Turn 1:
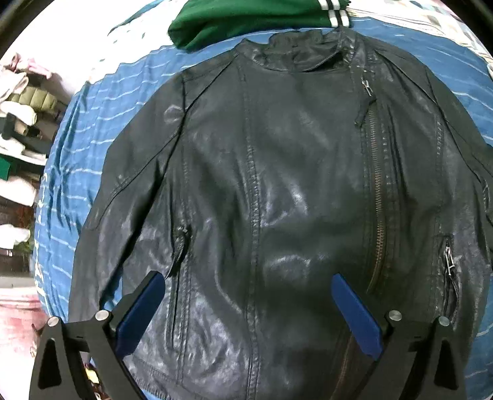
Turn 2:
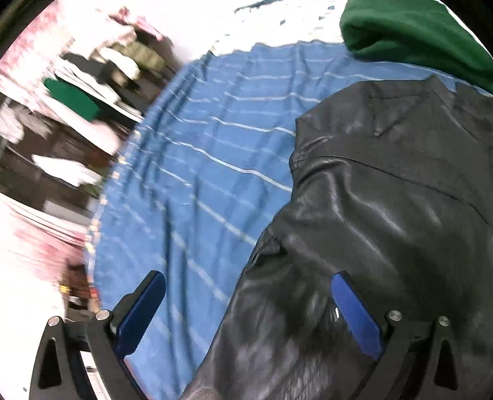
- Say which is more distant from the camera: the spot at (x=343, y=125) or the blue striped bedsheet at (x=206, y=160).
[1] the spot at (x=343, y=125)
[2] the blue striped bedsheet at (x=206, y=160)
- [2]
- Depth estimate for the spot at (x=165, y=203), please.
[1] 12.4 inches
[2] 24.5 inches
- [1]
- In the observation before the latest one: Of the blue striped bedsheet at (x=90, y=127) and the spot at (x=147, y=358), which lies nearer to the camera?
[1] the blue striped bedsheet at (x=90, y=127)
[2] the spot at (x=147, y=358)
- [2]
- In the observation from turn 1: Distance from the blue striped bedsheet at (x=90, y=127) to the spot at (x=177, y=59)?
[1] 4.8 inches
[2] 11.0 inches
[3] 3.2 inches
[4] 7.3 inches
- [2]
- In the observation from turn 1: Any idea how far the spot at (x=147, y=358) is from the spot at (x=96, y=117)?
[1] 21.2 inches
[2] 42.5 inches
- [1]
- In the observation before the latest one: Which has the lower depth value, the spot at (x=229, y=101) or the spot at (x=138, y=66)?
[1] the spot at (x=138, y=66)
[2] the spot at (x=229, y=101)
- [2]
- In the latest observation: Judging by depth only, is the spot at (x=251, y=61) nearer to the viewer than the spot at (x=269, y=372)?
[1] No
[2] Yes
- [1]
